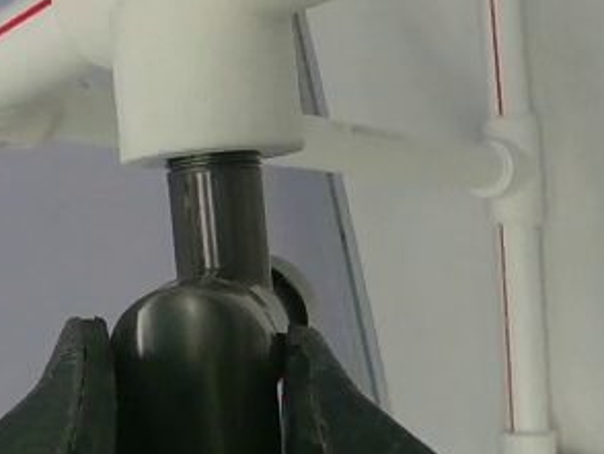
does the camera sit more than 40 inches from the point at (565, 21)
(Y/N)
Answer: N
Tell me the distance from the camera to the point at (450, 150). Answer in a sentence.
Answer: Along the camera's viewing axis, the point at (450, 150) is 17.7 inches out.
Relative to the camera, is the point at (576, 200) nearer than the point at (311, 231)? (Y/N)
Answer: Y
Determine whether the point at (11, 19) is positioned at a distance of less than 5 inches from the camera. (Y/N)
Answer: N
